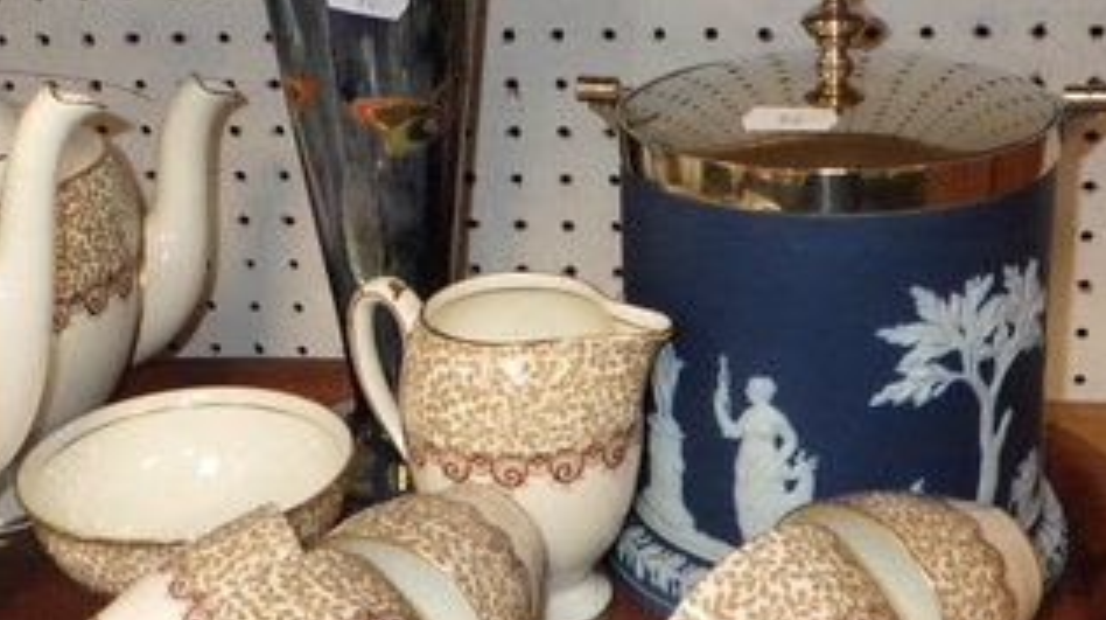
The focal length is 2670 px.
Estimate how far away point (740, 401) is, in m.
0.776
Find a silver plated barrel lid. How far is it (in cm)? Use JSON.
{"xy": [838, 124], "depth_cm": 76.3}
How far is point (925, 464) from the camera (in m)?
0.771
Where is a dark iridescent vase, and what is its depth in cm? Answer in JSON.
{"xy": [376, 22], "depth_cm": 82.8}
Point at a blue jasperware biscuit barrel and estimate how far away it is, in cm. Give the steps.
Location: (834, 285)
Endpoints: (666, 607), (897, 54)
Size in the image = sqrt((897 - 666)^2 + (607 - 54)^2) = 599 px
Physical size: about 17.2 cm
Distance from the camera = focal length * physical size / size in the image = 2670 * 17.2 / 599 = 76.7 cm
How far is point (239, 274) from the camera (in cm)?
100.5
